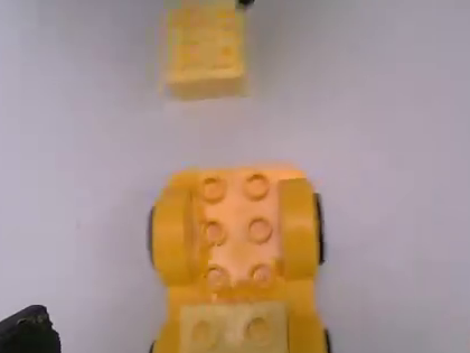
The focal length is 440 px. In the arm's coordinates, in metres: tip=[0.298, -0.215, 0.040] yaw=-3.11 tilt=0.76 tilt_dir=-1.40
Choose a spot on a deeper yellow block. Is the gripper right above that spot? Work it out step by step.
Deeper yellow block: at (206, 57)
Going straight down, the gripper lands at: (280, 326)
Error right in the picture ~ -0.029 m
Error up in the picture ~ 0.101 m
Picture right, in the arm's axes = (cos(yaw), sin(yaw)) = (cos(-3.11), sin(-3.11)) = (-1.000, -0.032)
Picture up, in the arm's axes = (-sin(yaw), cos(yaw)) = (0.032, -1.000)
Move = error right * picture right + error up * picture up = -0.029 * (-1.000, -0.032) + 0.101 * (0.032, -1.000) = (0.032, -0.100) m
Goal = tip + move = (0.298, -0.215) + (0.032, -0.100) = (0.330, -0.315) m
Length of the move = sqrt(0.032**2 + (-0.100)**2) = 0.105 m
Lined up (within 0.02 m)? 0.105 >= 0.02, so no
